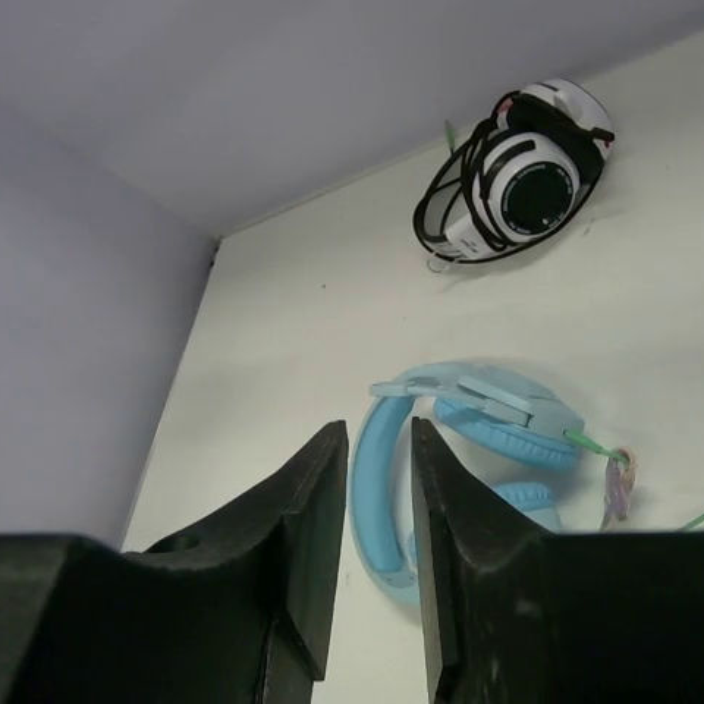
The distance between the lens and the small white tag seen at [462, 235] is 53cm.
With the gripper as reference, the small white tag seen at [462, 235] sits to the right.
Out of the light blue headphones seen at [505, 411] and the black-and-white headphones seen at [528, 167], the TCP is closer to the light blue headphones.
